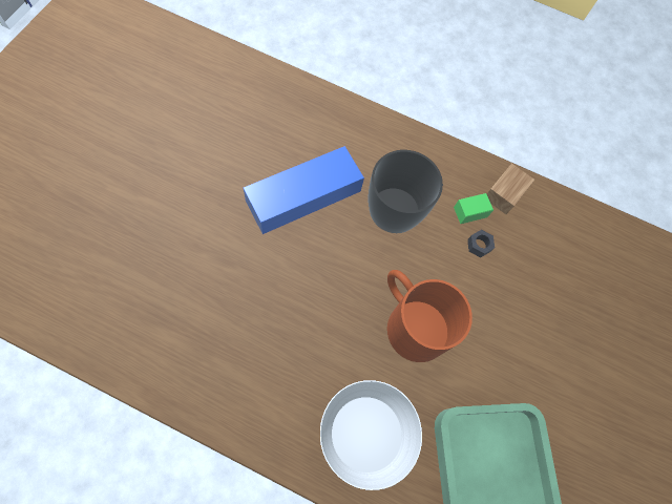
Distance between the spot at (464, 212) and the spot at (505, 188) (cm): 7
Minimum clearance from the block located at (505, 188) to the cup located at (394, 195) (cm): 9
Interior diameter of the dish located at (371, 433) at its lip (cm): 12
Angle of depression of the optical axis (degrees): 68
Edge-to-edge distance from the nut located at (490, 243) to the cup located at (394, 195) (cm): 7
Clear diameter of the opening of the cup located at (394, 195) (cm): 9
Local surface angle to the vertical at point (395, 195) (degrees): 90
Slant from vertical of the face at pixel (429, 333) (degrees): 90
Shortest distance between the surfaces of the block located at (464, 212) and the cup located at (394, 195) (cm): 5
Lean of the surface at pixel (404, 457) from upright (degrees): 26
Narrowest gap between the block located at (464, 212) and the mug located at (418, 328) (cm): 13
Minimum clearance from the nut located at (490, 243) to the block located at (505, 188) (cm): 5
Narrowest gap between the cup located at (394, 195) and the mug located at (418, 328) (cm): 7
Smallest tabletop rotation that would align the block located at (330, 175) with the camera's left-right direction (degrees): 28
